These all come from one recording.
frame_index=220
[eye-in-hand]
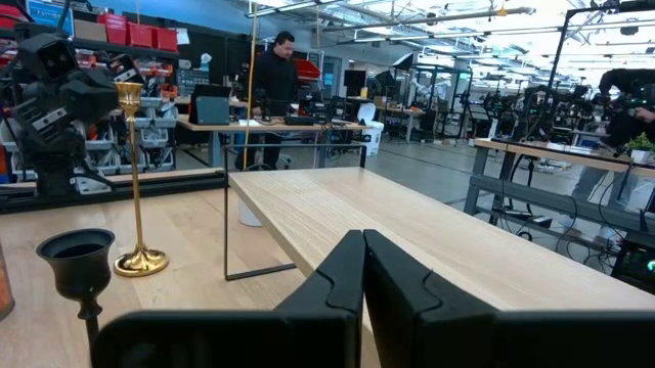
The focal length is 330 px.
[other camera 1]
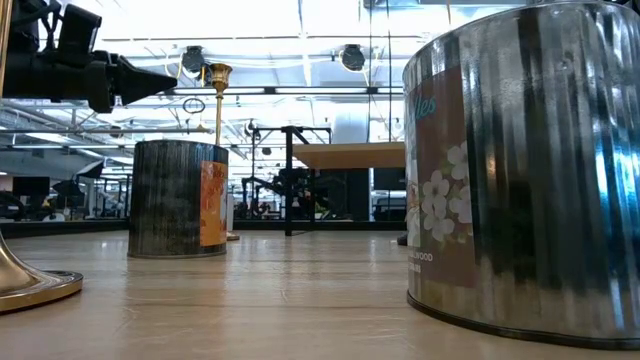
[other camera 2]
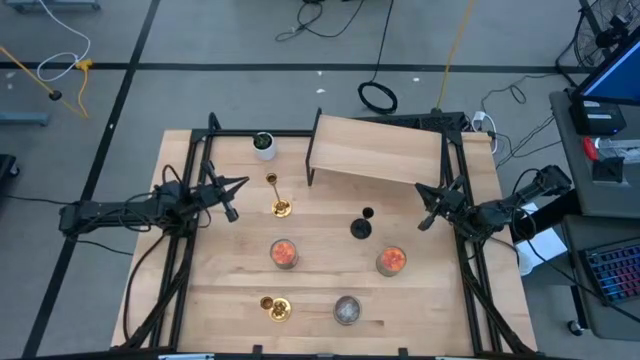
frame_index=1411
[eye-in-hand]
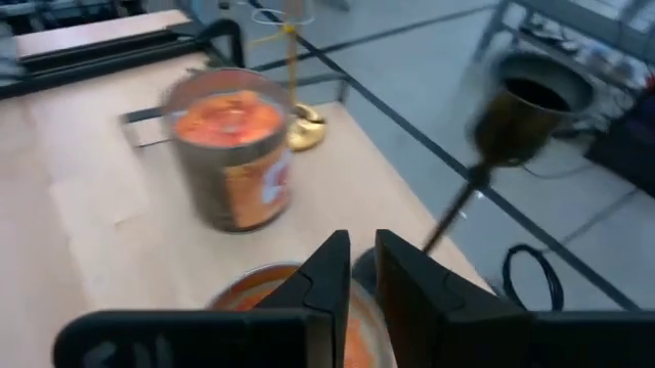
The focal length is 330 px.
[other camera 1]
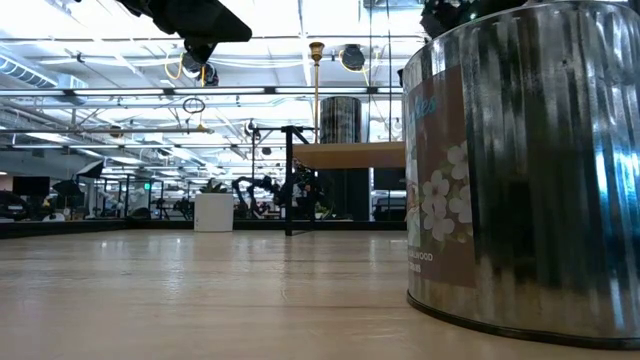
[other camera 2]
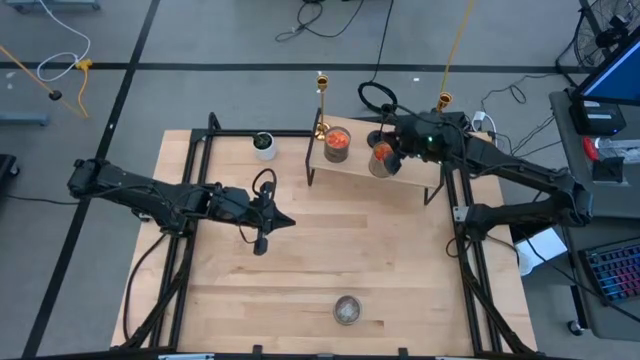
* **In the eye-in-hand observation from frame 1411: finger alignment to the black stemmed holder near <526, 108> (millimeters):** right 45 / up 44
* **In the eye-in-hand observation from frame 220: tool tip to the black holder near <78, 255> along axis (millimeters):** 55
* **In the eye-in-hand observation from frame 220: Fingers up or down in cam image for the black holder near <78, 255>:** down
